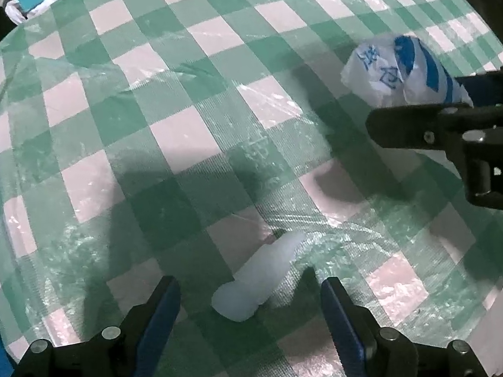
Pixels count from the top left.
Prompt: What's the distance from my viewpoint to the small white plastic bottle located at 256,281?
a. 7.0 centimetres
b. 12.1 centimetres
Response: b

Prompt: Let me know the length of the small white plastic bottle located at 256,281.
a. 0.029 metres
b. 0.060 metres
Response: b

